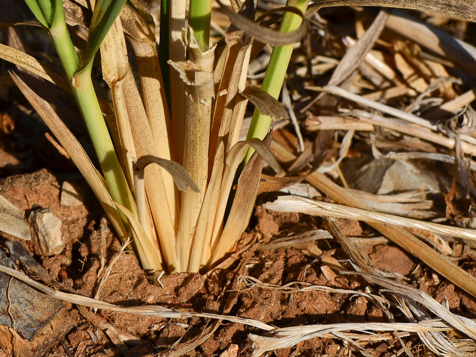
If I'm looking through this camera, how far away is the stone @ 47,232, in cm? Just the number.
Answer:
25.3
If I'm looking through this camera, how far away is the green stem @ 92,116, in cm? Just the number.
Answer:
21.2
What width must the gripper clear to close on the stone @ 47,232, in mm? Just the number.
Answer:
10
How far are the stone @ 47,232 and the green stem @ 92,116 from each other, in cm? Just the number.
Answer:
5.7
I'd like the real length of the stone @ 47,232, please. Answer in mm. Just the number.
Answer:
15
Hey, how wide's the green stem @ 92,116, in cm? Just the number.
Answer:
0.5
